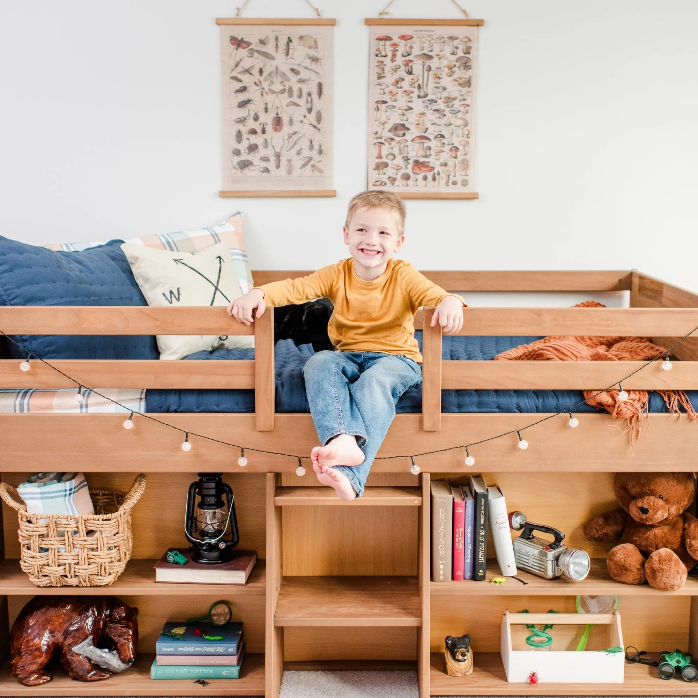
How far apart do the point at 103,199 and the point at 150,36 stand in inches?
22.4

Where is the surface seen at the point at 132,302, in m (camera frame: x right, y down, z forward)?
(-0.60, -0.13, 1.95)

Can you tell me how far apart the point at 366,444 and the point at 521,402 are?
0.41m

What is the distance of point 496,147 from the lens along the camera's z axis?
8.03ft

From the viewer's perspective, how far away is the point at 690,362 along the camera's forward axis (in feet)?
5.33

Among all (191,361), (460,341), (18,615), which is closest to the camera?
(191,361)

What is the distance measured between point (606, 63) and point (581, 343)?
1058mm

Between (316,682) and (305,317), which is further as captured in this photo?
(305,317)

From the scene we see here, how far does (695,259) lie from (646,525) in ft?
3.76

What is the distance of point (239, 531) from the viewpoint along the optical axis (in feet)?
6.31

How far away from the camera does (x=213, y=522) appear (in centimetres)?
181

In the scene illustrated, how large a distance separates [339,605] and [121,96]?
70.6 inches

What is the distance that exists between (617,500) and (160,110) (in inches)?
74.9

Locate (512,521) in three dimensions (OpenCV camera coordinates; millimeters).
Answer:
(432, 455, 1855)

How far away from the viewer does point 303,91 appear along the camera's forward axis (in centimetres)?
240

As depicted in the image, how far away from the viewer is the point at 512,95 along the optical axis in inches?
95.1

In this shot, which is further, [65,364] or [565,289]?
[565,289]

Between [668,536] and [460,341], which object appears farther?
[460,341]

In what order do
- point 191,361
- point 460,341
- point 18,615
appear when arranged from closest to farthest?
point 191,361
point 18,615
point 460,341

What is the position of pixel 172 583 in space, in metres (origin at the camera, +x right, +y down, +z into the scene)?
(-0.45, 0.59, 1.78)

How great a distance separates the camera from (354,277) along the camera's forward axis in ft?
5.73

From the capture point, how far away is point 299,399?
1.66 metres

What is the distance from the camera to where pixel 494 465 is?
5.54 feet
